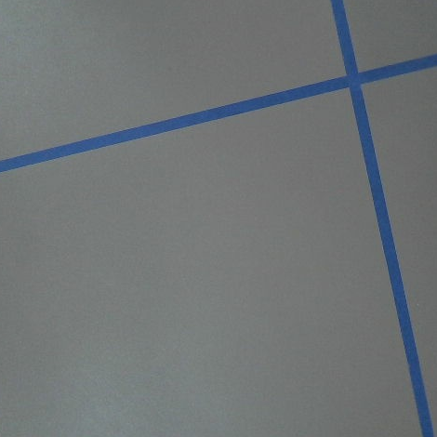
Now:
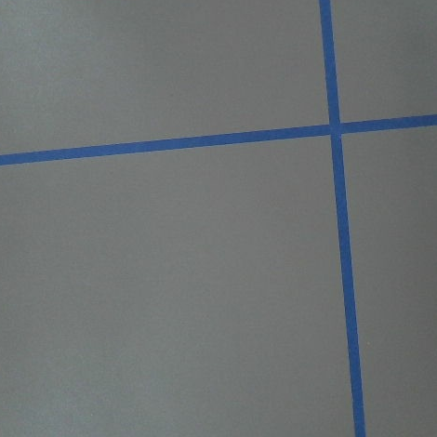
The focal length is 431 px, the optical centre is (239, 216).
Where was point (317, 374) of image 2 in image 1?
[367, 343]
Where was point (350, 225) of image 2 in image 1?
[382, 182]
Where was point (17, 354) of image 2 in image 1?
[50, 367]
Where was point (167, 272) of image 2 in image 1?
[194, 261]
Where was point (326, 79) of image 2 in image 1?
[337, 26]
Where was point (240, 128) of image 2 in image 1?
[250, 95]
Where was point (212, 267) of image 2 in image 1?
[241, 248]
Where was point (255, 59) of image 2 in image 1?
[255, 16]
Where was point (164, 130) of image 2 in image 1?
[167, 109]
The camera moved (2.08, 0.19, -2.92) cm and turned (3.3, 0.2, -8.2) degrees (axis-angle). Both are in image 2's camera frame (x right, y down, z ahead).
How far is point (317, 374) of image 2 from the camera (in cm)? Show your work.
Same point in image 1: (367, 343)
Lens distortion: small
With the camera's turn undone = (367, 343) rotated by (-3.3, -0.2, 8.2) degrees = (346, 388)
Shift in x = 346 - 317 = 29 px
Pixels from centre = 346 - 239 = 107 px
Depth = (focal length · move right - pixels from centre · move ahead) / shift = (431 · 2.08 - 107 · (-2.92)) / 29 = (896.48 - (-312.44)) / 29 = 1208.92 / 29 = 41.7 cm
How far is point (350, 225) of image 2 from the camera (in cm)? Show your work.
Same point in image 1: (382, 182)
Lens distortion: small
With the camera's turn undone = (382, 182) rotated by (-3.3, -0.2, 8.2) degrees = (382, 227)
Shift in x = 382 - 350 = 32 px
Pixels from centre = 382 - 239 = 143 px
Depth = (focal length · move right - pixels from centre · move ahead) / shift = (431 · 2.08 - 143 · (-2.92)) / 32 = (896.48 - (-417.56)) / 32 = 1314.04 / 32 = 41.1 cm
